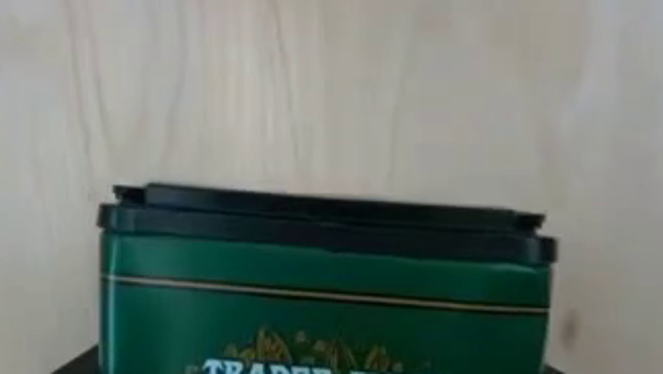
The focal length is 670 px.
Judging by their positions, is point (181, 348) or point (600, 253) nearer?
point (181, 348)

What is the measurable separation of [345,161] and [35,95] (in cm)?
6.4

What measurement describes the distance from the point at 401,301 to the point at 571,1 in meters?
0.08

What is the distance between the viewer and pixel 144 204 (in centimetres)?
7.9

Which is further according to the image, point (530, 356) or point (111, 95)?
point (111, 95)

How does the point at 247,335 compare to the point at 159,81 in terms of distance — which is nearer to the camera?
the point at 247,335

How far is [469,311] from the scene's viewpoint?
78 mm

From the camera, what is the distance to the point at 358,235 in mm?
78

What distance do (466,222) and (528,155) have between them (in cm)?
5.5

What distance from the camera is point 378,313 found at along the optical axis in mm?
77

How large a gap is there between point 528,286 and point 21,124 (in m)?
0.10

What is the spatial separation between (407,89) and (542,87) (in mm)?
25

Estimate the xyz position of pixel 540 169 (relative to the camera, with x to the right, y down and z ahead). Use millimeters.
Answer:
(38, -3, 132)

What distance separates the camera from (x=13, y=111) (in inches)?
5.13

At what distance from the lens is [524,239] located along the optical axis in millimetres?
82

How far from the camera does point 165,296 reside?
0.247 ft

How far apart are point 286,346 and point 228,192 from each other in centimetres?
2.0

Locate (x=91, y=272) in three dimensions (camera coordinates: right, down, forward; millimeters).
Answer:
(-48, 17, 127)

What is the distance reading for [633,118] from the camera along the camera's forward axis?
13.3 cm

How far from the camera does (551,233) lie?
0.429ft

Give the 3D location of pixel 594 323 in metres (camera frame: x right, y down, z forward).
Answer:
(0.048, 0.026, 0.129)
